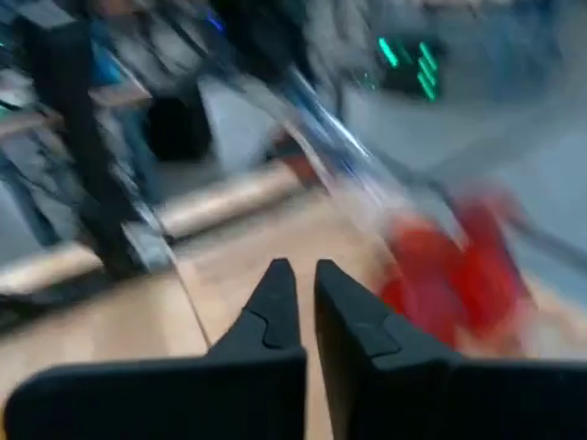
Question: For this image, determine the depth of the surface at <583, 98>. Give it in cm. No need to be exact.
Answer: 313 centimetres

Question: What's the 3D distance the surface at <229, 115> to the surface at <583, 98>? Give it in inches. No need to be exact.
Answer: 112 inches

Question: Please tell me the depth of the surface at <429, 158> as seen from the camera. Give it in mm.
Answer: 2646 millimetres

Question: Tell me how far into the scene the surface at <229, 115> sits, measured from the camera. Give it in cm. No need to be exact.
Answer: 367 centimetres

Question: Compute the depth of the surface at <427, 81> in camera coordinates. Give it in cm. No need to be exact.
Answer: 332 centimetres

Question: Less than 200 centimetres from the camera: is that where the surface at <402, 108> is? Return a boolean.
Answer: false

